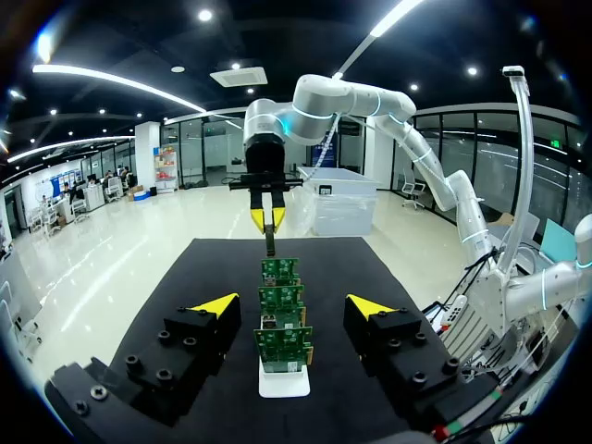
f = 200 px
In three-dimensional space, how far apart are pixel (290,296) and pixel (300,216)? Reply in plain English.
Answer:
The direct distance between pixel (290,296) and pixel (300,216) works out to 287.0 centimetres.
Tell me the distance from the camera to pixel (300,216). Reply in plain English.
Answer:
From the viewpoint of this photo, pixel (300,216) is 313.2 centimetres away.
Say which is more distant from the camera: pixel (290,296) or pixel (279,276). Reply in plain English.
Answer:
Of the pair pixel (290,296) and pixel (279,276), the one farther out is pixel (279,276).
Give me the range from the camera to pixel (250,354). Reply in plain English.
Answer:
The distance between the lens and pixel (250,354) is 29.2 centimetres.
Range to pixel (338,202)? Reply in plain English.
Answer:
Pixel (338,202) lies at roughly 246.3 centimetres from the camera.
Depth check: which is nearer the camera, pixel (337,164) or pixel (343,306)? Reply in plain English.
Answer:
Of pixel (337,164) and pixel (343,306), nearest the camera position is pixel (343,306).
